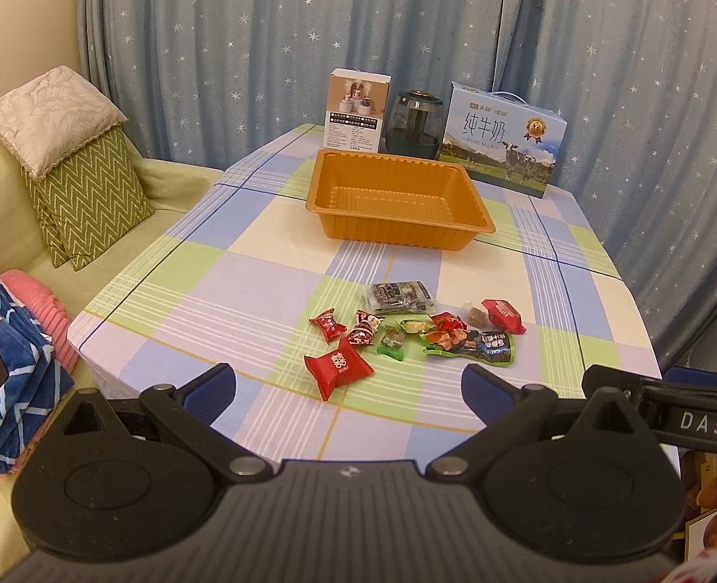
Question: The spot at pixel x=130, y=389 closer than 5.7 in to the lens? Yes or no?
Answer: no

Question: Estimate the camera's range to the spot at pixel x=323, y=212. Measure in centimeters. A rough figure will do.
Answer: around 45 cm

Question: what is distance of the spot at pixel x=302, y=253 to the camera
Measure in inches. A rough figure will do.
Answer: around 19 in

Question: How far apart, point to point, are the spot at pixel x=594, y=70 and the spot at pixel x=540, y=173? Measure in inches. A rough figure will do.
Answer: around 16 in

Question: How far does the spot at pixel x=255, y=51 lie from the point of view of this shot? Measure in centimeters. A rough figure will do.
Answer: around 84 cm

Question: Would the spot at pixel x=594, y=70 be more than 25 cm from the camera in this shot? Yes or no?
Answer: yes

